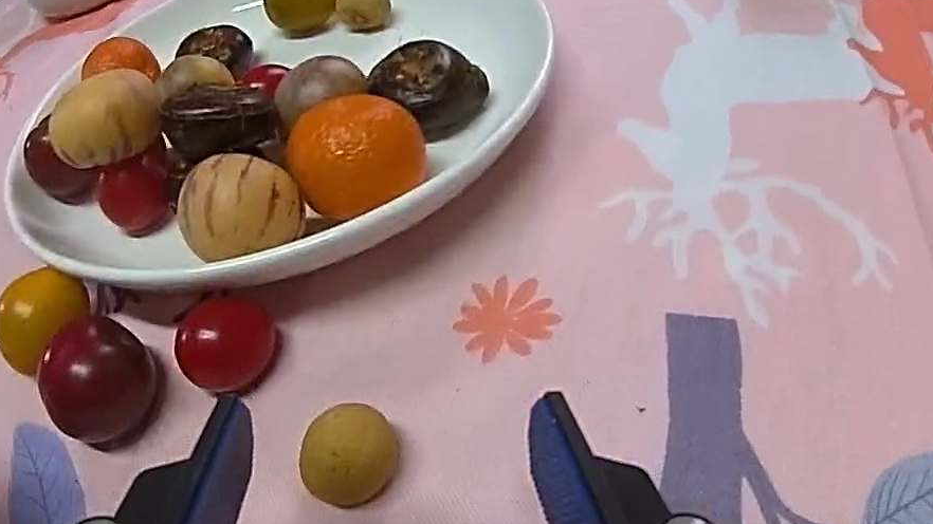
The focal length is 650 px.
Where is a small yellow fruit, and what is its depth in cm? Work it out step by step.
Pixel: (351, 449)
Edges: (302, 439), (395, 470)
Apparent size = √((395 − 302)² + (470 − 439)²) = 98 px
Real size ≈ 2.6 cm
Distance = focal length × real size / apparent size = 650 × 2.6 / 98 = 17.2 cm
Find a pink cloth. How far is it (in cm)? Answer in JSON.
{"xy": [839, 216], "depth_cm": 19.2}
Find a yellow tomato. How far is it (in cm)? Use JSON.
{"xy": [40, 301], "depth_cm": 20.4}
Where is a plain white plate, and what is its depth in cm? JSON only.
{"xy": [463, 1], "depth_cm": 31.1}
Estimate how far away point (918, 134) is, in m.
0.201
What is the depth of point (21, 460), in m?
0.198
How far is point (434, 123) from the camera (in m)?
0.246
